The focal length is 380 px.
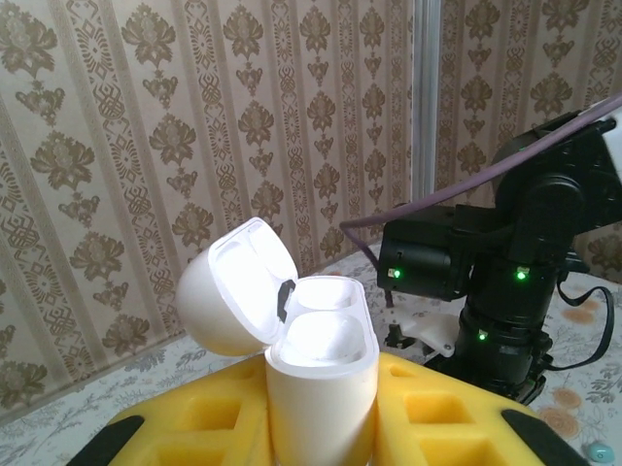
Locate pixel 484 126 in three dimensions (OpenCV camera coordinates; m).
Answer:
(0.352, -0.222, 0.779)

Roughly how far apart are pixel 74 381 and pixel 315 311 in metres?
0.616

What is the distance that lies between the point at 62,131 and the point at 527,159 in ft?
1.659

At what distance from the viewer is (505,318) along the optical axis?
27.1 cm

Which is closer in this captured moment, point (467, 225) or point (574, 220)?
point (574, 220)

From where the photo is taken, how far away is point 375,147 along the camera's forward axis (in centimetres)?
82.3

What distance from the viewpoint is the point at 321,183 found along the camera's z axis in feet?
2.471

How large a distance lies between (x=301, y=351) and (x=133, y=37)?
54.5cm

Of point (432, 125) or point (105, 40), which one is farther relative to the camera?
point (432, 125)

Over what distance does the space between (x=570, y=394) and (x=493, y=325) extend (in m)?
0.259

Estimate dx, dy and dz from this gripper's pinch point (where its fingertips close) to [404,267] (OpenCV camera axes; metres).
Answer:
(0.066, -0.009, 0.188)

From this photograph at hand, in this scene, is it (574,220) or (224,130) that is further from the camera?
(224,130)

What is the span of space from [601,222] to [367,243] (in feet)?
2.109

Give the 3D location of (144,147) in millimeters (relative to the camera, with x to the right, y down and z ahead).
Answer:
(-238, -121, 528)

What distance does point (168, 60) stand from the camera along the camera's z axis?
20.38 inches

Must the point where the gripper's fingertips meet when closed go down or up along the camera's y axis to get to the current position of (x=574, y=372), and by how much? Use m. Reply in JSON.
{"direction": "down", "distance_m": 0.138}

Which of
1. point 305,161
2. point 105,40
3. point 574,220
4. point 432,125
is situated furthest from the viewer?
point 432,125

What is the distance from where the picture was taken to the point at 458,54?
774 mm

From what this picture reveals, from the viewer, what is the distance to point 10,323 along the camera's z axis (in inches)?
18.94

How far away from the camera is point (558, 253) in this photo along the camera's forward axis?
234mm

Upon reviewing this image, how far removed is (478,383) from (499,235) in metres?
0.122

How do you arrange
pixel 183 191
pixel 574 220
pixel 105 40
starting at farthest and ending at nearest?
pixel 183 191, pixel 105 40, pixel 574 220

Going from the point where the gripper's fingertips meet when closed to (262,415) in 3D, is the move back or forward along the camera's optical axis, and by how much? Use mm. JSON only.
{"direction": "back", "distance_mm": 28}

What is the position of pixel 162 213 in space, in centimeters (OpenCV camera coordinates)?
(-22.8, -3.1, 56.8)

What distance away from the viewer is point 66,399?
0.497 m

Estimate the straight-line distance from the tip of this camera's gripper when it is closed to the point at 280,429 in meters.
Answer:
0.026

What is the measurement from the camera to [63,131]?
46.4 cm
